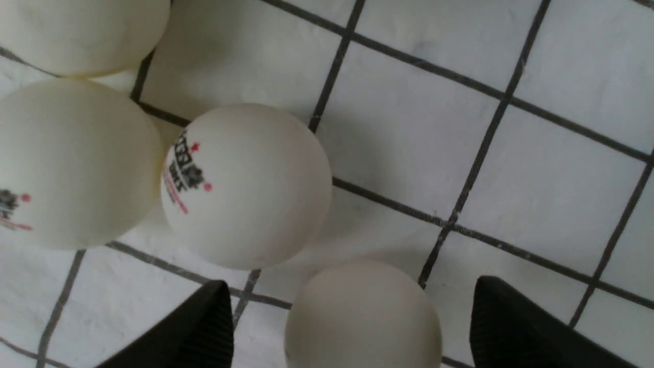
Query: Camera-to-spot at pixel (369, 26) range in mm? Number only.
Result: 129
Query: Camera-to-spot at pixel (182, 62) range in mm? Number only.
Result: 127
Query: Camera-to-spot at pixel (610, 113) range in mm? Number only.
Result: 136
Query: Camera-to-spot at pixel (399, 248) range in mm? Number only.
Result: 137
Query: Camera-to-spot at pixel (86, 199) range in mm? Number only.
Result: 97
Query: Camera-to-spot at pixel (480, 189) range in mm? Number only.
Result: 136
